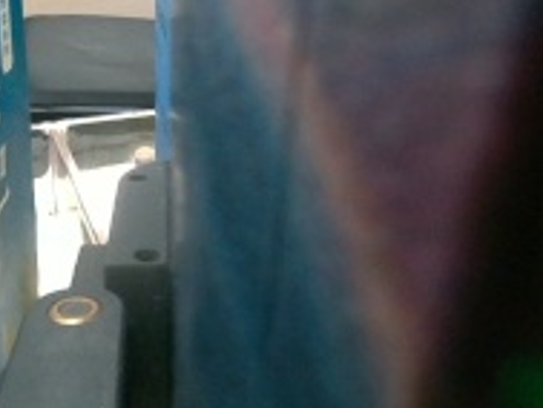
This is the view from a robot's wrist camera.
Depth ordering question: the spot at pixel (1, 159) in front of the spot at pixel (58, 58) relative to the camera? Answer yes or no.
Answer:
Yes
Could you check which is nearer to the camera, the spot at pixel (15, 291) or the spot at pixel (124, 93)?
Answer:
The spot at pixel (15, 291) sits closer.
Distance between the spot at pixel (73, 61) and the spot at pixel (4, 242) please
[cm] Roughly is fine.
Answer:
Approximately 99 cm.
Now determine: the spot at pixel (4, 242) or the spot at pixel (127, 50), which is farther from the camera?
Answer:
the spot at pixel (127, 50)
distance from camera to the spot at pixel (73, 61)? [cm] Roughly is fine.
Answer:
Around 112 cm.
Checking: how far is the spot at pixel (58, 58) from the spot at pixel (127, 50)? [cm] Roughly is fine.
Answer:
approx 14 cm
how far is it the spot at pixel (15, 291) to the spot at pixel (1, 159)
[cm] Roughly is fine.
Answer:
Just about 6 cm.
